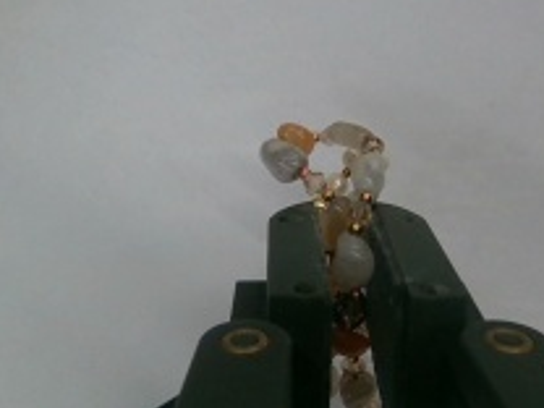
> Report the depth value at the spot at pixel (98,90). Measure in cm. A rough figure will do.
Approx. 18 cm
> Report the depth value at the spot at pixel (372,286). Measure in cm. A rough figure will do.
Approx. 9 cm
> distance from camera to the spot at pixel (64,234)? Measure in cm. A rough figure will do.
Approx. 17 cm
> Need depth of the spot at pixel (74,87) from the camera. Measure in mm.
Approx. 181 mm
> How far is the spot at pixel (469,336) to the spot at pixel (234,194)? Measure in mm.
Approx. 104 mm
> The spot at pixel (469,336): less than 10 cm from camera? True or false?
True
